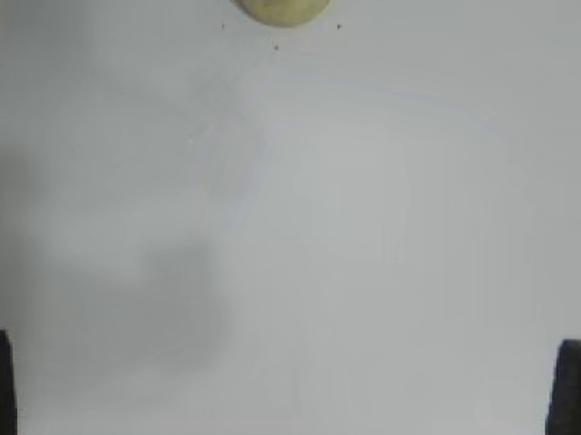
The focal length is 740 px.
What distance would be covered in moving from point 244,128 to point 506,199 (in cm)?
14.7

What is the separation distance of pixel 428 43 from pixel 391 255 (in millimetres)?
128

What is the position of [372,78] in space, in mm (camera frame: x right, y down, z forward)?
(47, -79, 419)

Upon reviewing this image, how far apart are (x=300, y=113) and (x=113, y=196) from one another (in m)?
0.113

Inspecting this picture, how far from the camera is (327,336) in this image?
379mm

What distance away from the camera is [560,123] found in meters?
0.409

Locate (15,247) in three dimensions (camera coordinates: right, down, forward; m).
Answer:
(-0.146, 0.016, 0.394)

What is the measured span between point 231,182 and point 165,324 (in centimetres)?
8.4

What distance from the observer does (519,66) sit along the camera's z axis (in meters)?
0.419

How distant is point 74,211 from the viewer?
0.399 m

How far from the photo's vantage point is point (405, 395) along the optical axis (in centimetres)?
37.0

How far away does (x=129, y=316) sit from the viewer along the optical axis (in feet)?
1.257

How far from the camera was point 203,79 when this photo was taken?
1.378ft

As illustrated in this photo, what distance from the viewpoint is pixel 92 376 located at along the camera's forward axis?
1.231 ft

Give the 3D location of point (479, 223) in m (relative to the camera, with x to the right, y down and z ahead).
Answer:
(0.100, 0.003, 0.393)

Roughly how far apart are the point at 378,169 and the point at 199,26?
0.135 meters

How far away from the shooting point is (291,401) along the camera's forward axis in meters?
0.370

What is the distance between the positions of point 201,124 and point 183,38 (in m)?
0.056
